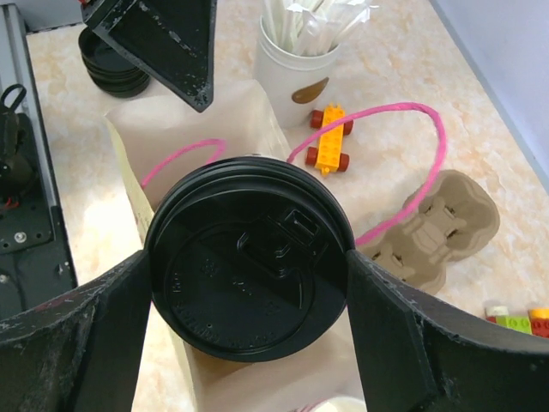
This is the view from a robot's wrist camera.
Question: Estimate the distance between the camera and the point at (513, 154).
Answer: 619mm

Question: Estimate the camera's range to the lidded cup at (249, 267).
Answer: 137mm

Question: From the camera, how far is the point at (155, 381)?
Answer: 437mm

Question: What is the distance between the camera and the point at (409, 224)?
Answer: 475mm

